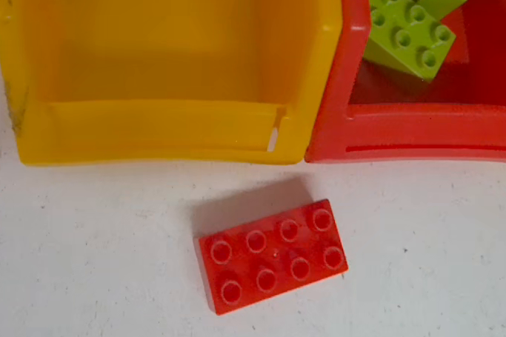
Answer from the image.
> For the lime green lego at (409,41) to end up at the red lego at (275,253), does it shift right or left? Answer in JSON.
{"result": "left"}
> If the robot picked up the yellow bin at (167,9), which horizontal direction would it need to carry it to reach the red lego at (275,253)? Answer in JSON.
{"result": "right"}
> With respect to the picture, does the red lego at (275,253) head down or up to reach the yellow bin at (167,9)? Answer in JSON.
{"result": "up"}
